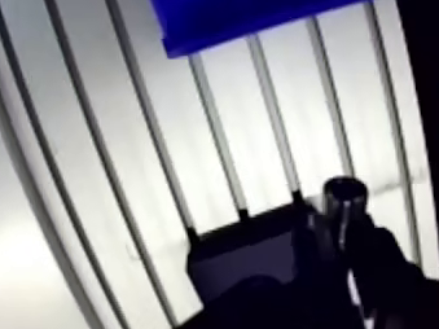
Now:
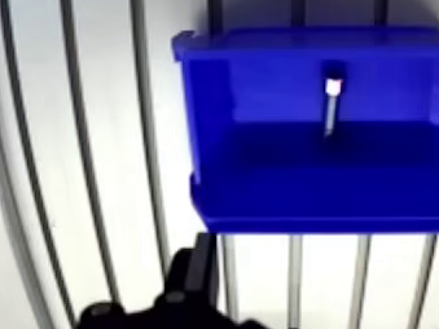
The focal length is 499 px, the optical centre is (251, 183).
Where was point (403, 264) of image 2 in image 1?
[365, 82]
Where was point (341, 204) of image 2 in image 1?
[284, 5]
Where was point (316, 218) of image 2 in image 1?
[267, 13]
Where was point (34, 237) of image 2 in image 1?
[40, 169]
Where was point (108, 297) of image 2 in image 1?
[118, 207]
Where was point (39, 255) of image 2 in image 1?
[47, 187]
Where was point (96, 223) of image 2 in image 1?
[93, 132]
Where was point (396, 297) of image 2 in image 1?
[373, 117]
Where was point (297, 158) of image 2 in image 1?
[243, 4]
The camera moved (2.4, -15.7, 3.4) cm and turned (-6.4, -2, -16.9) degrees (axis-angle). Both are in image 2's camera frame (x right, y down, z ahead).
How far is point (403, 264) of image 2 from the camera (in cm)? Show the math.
In image 1: (365, 82)
Lens distortion: too large to triangulate
Depth by eye ≈ 35.8 cm
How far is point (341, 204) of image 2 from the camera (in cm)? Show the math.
In image 1: (284, 5)
Lens distortion: too large to triangulate
Depth by eye ≈ 27.8 cm
